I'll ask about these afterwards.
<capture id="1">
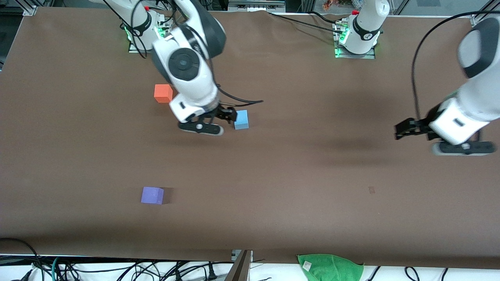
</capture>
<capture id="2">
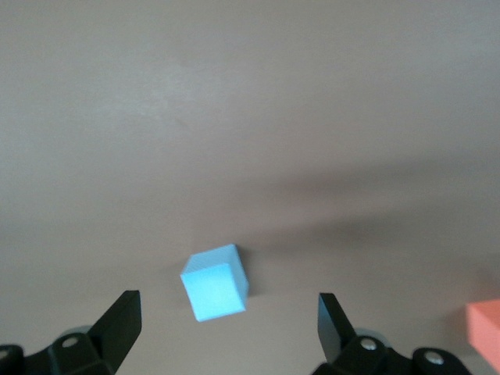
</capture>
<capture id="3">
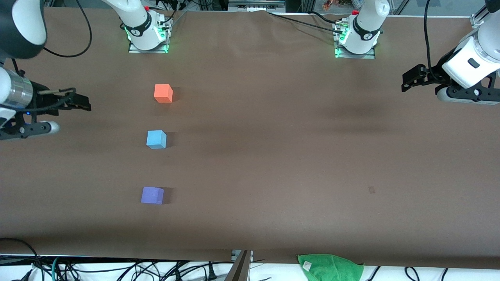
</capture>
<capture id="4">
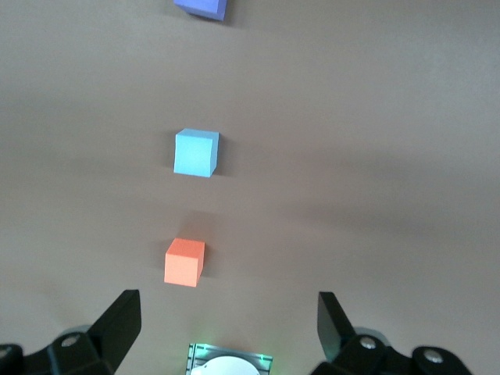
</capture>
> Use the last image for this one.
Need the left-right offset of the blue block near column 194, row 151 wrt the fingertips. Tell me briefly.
0.075 meters left.
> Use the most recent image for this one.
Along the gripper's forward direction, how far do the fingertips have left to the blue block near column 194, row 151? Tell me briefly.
0.317 meters along the approach axis.
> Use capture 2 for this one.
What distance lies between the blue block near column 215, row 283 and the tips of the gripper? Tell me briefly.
Around 0.186 meters, I'd say.
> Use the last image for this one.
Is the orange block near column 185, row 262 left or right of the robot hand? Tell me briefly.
Left!
